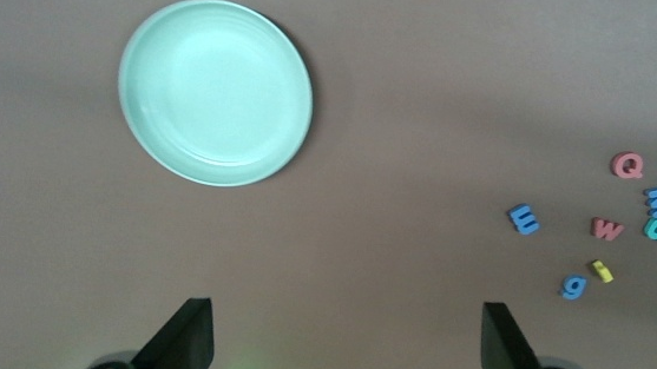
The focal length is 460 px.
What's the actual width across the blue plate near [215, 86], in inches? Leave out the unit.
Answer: 7.9
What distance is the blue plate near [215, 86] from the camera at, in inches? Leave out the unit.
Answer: 19.6
